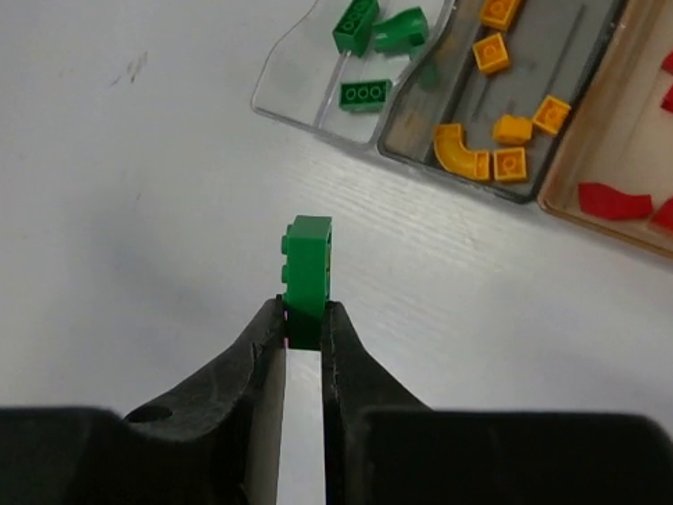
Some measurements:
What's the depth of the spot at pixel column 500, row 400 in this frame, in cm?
30
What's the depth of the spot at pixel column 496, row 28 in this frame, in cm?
31
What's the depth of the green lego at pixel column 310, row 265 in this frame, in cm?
13
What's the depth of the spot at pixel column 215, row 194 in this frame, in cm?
39
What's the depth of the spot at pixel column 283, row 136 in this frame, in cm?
37
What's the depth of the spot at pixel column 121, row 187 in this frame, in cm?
42
